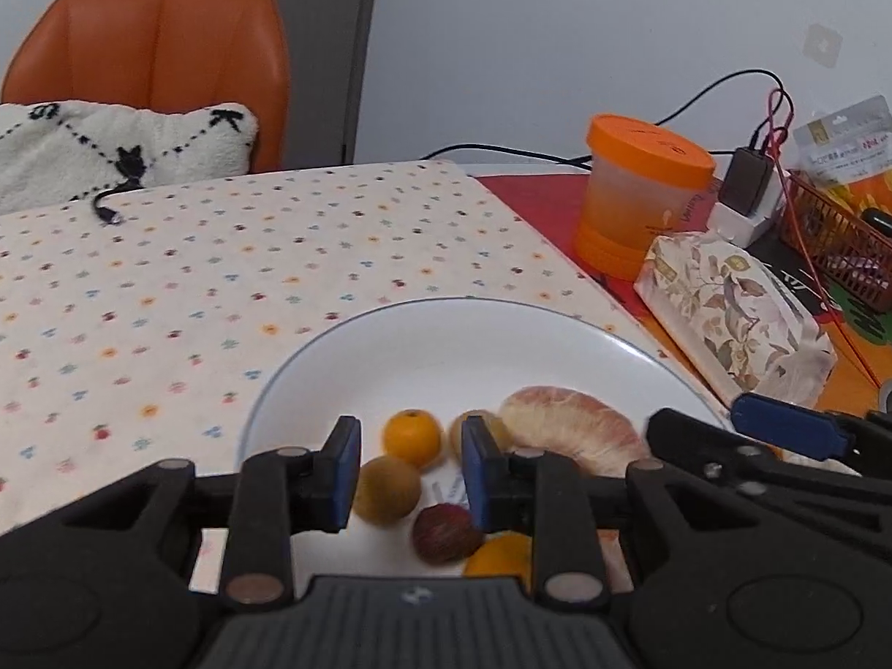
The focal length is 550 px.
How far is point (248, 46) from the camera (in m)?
0.689
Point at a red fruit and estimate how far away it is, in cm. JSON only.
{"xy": [447, 536], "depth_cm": 17.1}
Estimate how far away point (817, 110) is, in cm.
56.4
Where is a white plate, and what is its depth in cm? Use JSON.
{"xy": [447, 358], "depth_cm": 25.6}
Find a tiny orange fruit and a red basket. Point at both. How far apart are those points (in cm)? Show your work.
Tiny orange fruit: at (414, 437), depth ≈ 20.8 cm
Red basket: at (849, 252), depth ≈ 47.1 cm
Difference across the image ≈ 50.2 cm
Depth difference = 47.1 - 20.8 = 26.3 cm
Total distance = sqrt(difference across the image^2 + depth difference^2) = sqrt(50.2^2 + 26.3^2) = 56.7 cm
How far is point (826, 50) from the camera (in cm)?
52.6
